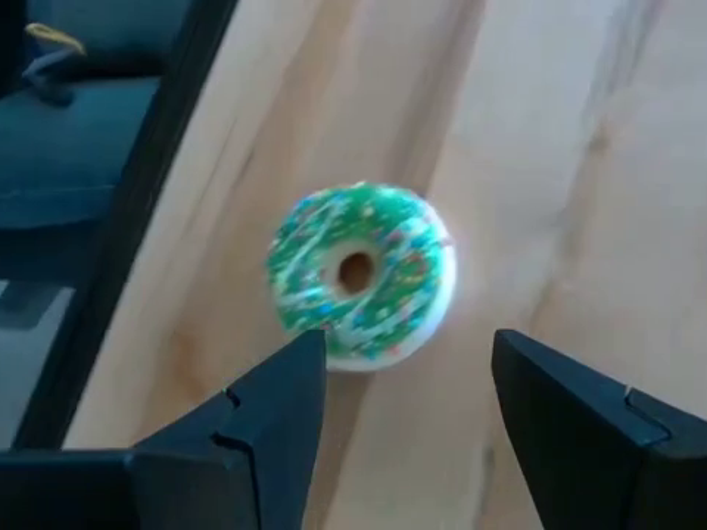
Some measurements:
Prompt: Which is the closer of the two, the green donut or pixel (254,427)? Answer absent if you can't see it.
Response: pixel (254,427)

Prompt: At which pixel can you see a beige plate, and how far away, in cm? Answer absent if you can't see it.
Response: absent

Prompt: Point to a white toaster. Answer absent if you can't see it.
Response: absent

